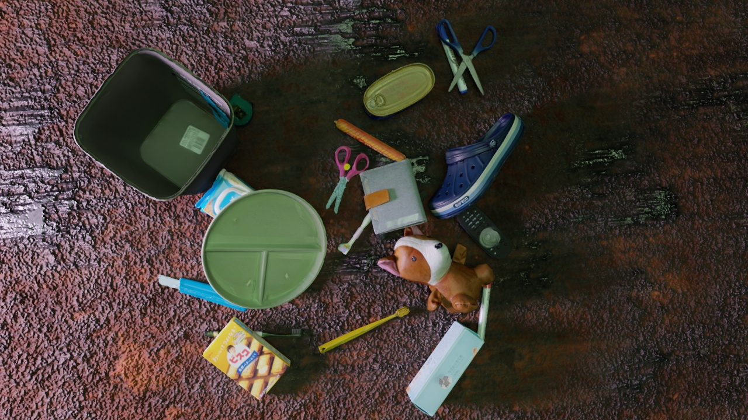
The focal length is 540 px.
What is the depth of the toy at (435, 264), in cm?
100.4
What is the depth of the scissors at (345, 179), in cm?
104.9
